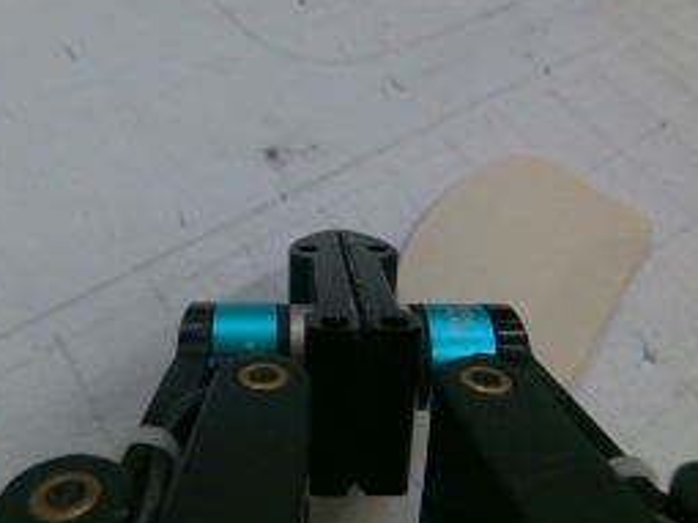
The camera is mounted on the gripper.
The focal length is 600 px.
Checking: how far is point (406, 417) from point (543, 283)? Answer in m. Roughly 0.066 meters in a straight line.
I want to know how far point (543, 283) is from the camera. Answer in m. Around 0.133 meters.
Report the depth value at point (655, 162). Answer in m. Its depth is about 0.161 meters.
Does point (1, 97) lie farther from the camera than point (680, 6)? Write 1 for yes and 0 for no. 0
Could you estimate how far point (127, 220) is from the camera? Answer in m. It's 0.117 meters away.
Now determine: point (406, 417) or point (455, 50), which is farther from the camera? That's point (455, 50).
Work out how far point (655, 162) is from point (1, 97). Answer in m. It's about 0.160 meters.
